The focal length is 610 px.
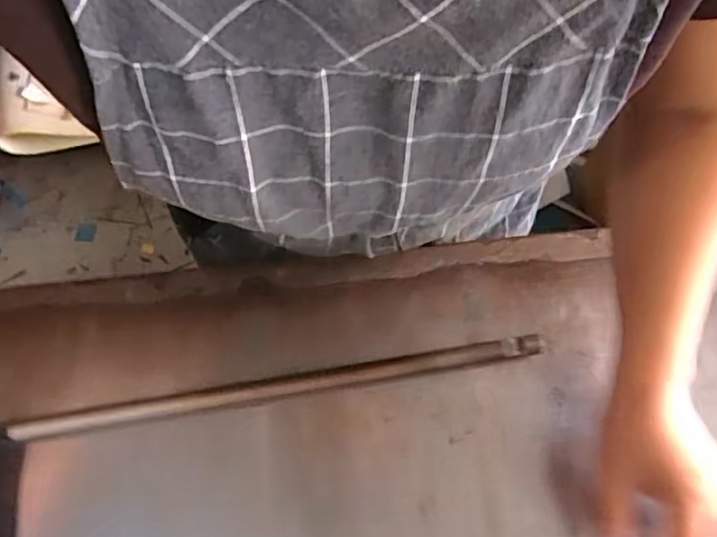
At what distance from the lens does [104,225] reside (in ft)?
4.516

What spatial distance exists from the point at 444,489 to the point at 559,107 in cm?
28.9

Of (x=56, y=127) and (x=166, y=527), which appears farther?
(x=56, y=127)

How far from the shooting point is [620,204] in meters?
0.421

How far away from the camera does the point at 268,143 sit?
28.2 centimetres

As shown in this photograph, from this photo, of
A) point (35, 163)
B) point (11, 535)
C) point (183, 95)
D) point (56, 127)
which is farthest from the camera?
point (35, 163)

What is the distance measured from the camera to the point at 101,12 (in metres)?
0.219

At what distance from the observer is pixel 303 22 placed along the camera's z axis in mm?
227

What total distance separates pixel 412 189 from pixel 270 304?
219mm

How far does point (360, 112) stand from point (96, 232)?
125.0 cm

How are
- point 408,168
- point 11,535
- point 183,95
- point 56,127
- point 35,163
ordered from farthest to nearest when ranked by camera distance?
point 35,163 > point 56,127 > point 11,535 > point 408,168 > point 183,95

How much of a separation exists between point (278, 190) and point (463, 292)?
0.238 meters

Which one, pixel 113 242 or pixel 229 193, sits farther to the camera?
pixel 113 242

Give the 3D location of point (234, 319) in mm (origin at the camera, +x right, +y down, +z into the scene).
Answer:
(-99, 41, 485)

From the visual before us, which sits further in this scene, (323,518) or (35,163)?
(35,163)

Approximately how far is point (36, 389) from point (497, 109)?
1.310 feet

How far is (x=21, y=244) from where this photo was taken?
1352mm

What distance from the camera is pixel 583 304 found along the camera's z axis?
19.58 inches

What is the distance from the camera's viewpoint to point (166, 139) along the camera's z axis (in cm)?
27.4

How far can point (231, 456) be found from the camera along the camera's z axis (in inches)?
17.50

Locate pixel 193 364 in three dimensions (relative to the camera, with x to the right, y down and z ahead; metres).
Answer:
(-0.127, 0.074, 0.468)

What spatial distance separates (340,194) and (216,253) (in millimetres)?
316

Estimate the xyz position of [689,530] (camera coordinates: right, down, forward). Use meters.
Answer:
(0.207, 0.164, 0.369)
